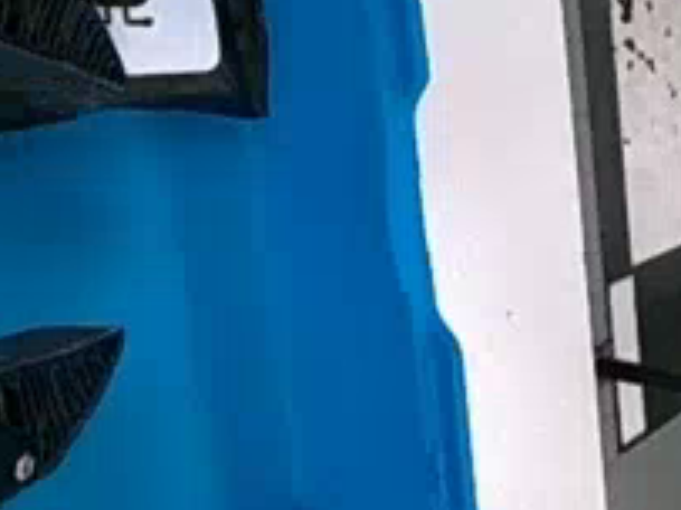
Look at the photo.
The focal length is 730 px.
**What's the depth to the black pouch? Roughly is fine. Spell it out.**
Not in frame

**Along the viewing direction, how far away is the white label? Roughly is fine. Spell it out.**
Twenty-three centimetres

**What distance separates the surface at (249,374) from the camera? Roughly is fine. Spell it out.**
Twenty-nine centimetres

